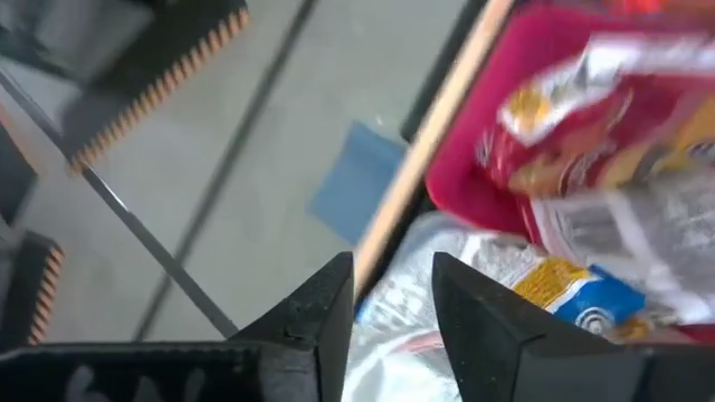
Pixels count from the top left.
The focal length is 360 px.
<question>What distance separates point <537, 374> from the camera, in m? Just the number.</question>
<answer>0.054</answer>
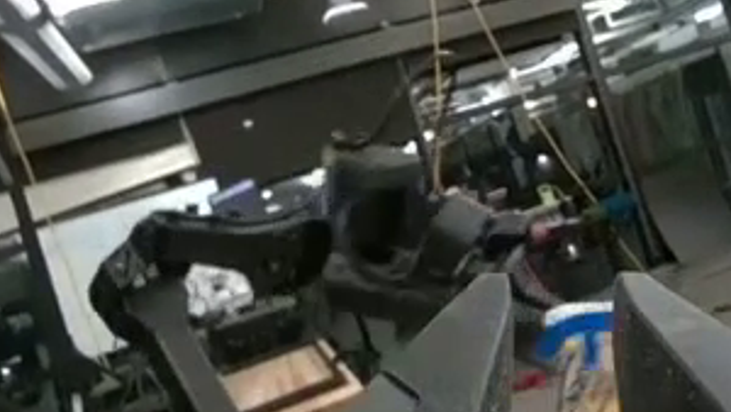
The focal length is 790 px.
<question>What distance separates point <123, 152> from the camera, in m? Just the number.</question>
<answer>5.355</answer>
